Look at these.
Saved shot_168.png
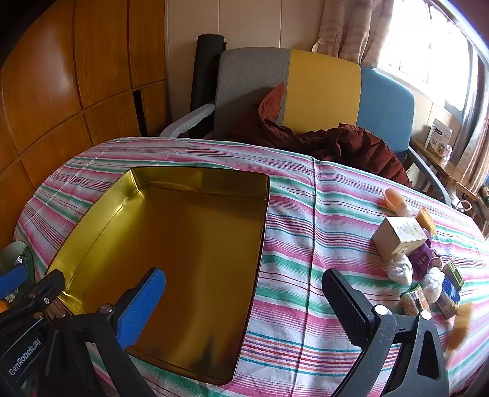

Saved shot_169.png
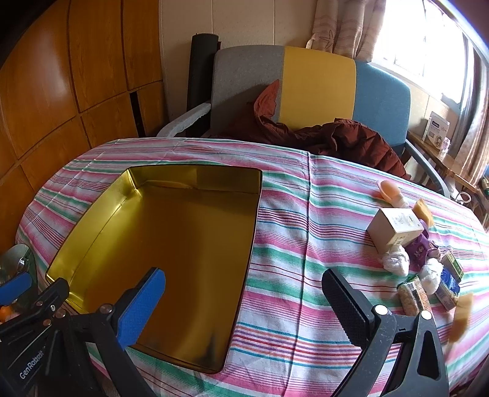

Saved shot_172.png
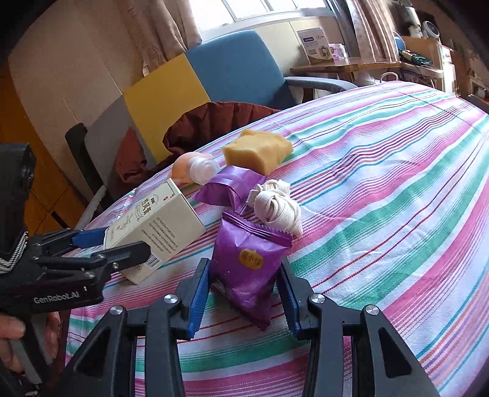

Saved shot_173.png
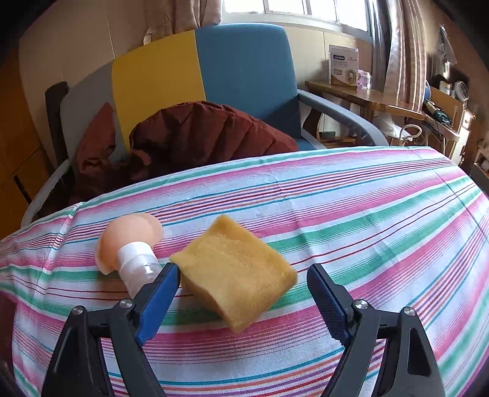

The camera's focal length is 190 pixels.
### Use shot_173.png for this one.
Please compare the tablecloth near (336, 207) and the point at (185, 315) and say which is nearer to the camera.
point at (185, 315)

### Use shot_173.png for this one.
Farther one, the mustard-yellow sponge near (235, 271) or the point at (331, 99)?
point at (331, 99)

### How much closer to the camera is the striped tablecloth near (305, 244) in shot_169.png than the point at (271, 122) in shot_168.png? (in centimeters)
41.1

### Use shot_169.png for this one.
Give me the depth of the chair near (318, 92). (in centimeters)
73.2

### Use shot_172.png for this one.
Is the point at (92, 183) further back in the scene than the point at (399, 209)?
yes

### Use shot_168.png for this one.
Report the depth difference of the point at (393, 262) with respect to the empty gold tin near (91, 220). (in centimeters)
-3.8

